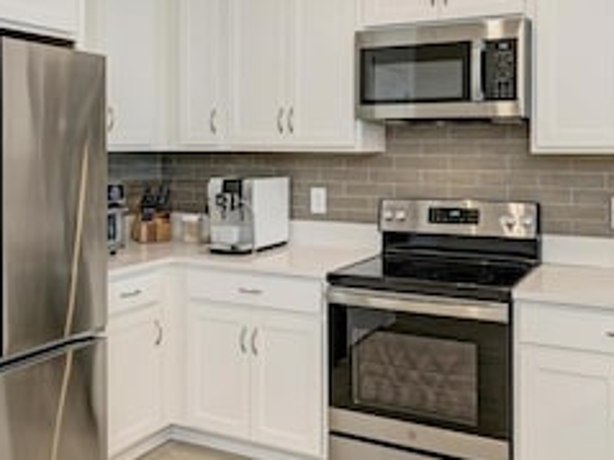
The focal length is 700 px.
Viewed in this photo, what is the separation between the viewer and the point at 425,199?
126 inches

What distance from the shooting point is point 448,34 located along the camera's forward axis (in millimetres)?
2726

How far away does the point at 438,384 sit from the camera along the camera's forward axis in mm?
2651

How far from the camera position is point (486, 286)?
2.51 m

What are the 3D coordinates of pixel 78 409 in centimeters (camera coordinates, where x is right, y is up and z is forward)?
(-78, -60, 256)

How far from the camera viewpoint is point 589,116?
2.55 meters

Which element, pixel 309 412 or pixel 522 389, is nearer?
pixel 522 389

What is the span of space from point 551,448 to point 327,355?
88cm

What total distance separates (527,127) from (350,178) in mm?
888

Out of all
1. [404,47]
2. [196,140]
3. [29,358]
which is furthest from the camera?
[196,140]

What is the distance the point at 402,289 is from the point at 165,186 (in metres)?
1.76

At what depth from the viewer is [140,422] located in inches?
122

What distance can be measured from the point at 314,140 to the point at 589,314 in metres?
1.39

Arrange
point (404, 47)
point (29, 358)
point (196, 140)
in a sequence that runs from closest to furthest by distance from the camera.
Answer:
point (29, 358), point (404, 47), point (196, 140)

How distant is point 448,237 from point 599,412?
1.00 meters

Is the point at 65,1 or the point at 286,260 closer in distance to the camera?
the point at 65,1

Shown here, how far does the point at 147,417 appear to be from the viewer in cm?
313

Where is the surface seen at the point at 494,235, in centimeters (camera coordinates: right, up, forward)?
(81, -1, 301)

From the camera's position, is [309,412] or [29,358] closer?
[29,358]

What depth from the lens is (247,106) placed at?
10.8ft

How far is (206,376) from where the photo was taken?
3.19 meters

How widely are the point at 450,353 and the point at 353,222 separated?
996 mm

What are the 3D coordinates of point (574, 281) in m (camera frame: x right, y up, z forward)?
(0.98, -0.18, 2.58)
